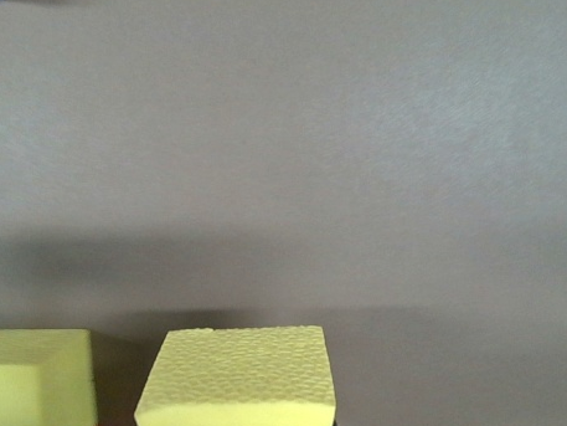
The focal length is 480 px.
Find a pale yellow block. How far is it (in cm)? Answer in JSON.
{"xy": [236, 388], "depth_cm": 13.9}
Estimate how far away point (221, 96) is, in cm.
25.8
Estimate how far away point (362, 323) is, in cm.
27.5
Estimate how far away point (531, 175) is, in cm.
25.8
